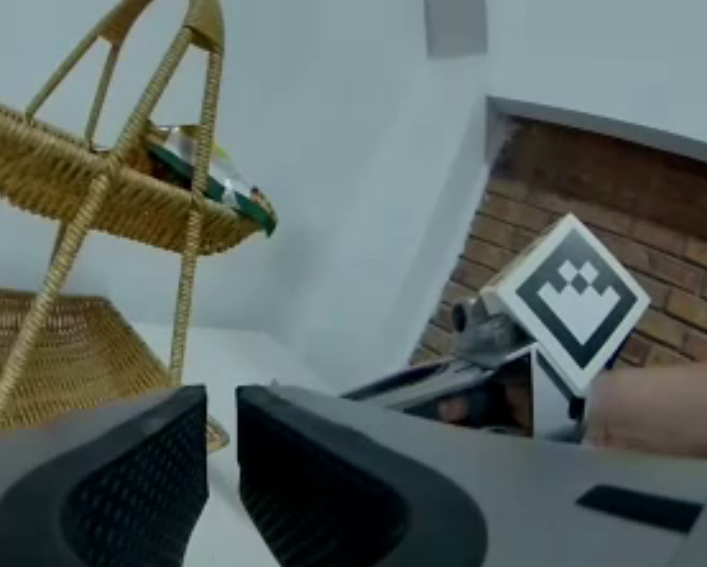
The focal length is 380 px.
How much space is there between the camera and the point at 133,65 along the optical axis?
1.172 feet

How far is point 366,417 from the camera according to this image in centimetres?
9.9

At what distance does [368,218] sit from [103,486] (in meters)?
0.851

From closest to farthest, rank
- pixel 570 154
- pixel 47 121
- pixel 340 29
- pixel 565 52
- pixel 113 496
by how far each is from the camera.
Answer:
pixel 113 496, pixel 47 121, pixel 340 29, pixel 565 52, pixel 570 154

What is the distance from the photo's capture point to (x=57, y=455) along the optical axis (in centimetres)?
6.0

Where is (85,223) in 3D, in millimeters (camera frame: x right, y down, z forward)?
(-106, -21, 127)

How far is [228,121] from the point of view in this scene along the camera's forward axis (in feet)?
1.651

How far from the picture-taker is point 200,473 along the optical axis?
103mm

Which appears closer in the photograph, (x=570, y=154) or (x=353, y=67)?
(x=353, y=67)

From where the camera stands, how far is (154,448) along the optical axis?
0.079 metres

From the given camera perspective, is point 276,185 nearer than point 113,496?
No

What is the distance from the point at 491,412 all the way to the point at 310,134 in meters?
0.558

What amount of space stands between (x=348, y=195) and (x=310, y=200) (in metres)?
0.116

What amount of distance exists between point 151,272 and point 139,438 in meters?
0.495

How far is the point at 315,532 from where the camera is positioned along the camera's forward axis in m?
0.088

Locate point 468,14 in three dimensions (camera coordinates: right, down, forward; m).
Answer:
(0.289, -0.565, 0.746)

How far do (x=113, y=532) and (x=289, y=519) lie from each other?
0.146 feet

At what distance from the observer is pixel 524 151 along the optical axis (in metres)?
0.951

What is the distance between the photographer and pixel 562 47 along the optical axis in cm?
76.2

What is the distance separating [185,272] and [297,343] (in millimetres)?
696

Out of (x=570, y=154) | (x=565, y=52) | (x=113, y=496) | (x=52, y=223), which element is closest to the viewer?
(x=113, y=496)

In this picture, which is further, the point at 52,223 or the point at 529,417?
the point at 52,223

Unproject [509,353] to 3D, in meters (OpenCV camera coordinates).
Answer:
(0.079, 0.036, 0.205)
